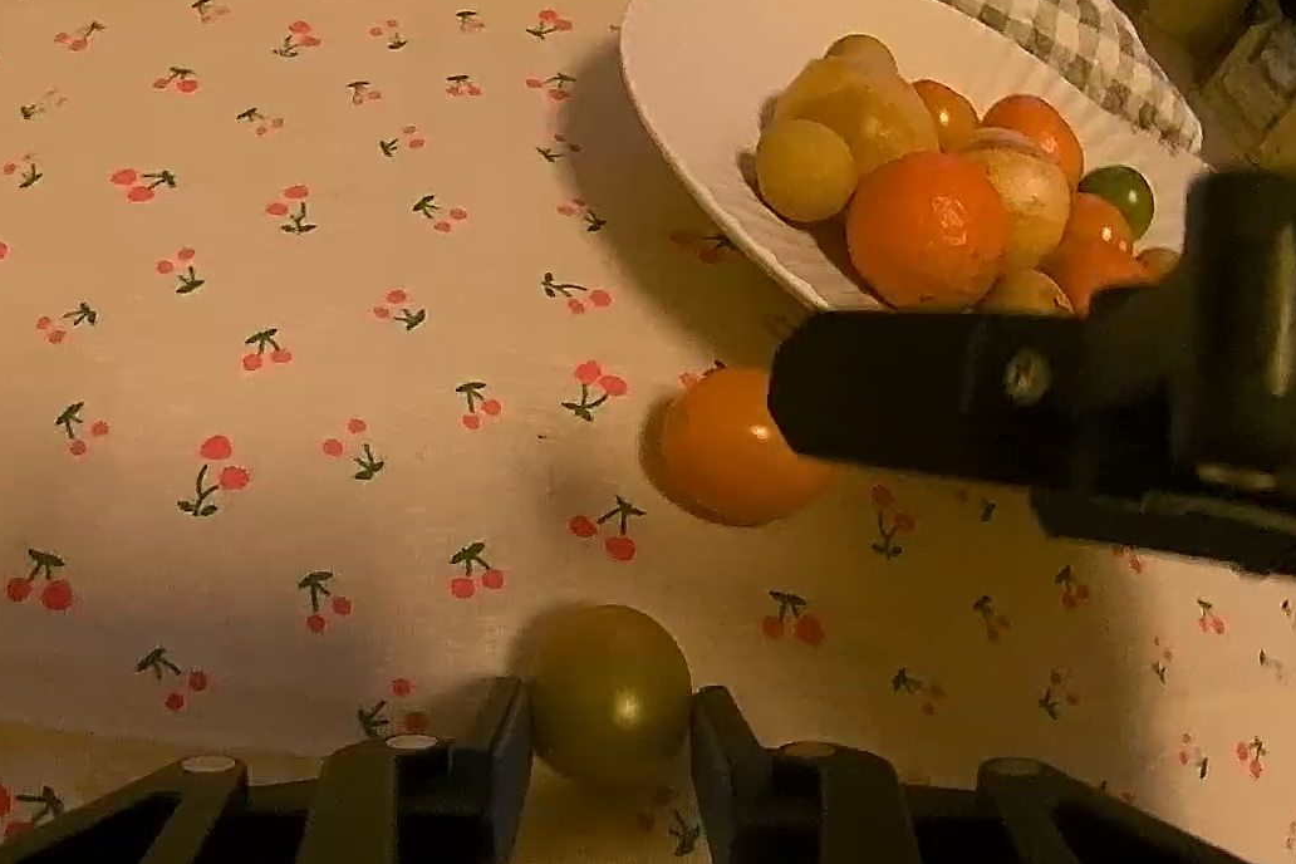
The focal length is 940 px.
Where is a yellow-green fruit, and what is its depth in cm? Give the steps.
Location: (612, 682)
Opposite edges: (611, 605), (611, 786)
Apparent span = 786 − 605 = 181 px
Actual span ≈ 3.0 cm
Depth = focal length × actual span ÷ apparent span = 940 × 3.0 ÷ 181 = 15.6 cm
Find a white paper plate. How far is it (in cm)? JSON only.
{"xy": [716, 30], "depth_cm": 25.2}
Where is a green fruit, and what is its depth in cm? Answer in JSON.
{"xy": [1114, 183], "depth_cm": 25.2}
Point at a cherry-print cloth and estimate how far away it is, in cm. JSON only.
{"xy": [200, 324], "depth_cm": 18.8}
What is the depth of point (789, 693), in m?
0.183
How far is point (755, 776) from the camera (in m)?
0.108
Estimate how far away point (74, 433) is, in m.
0.166
